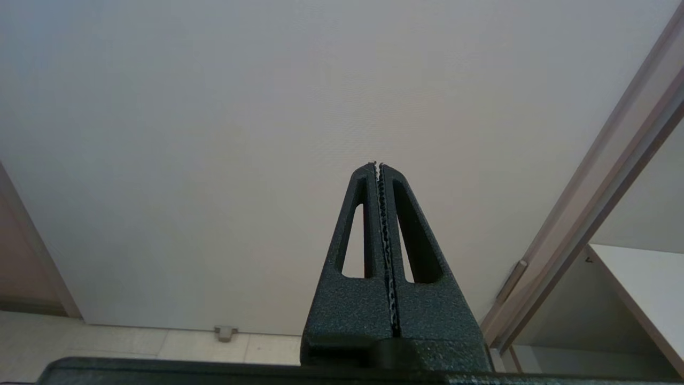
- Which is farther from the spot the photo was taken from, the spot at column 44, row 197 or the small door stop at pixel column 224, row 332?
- the small door stop at pixel column 224, row 332
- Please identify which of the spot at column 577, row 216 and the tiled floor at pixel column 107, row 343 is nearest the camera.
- the spot at column 577, row 216
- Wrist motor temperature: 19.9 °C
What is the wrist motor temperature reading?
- The wrist motor temperature reads 19.9 °C.
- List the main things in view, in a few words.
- Black gripper, pale panel, tiled floor, white shelves
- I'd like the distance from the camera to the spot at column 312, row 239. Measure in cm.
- 64.8 centimetres
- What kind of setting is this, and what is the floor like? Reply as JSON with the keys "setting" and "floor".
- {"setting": "indoors", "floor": "light-coloured tiles"}
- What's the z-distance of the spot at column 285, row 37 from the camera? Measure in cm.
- 43.4 centimetres
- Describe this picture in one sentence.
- A closed black gripper points toward a large pale door or panel, with a light tiled floor below and white shelving at the right.
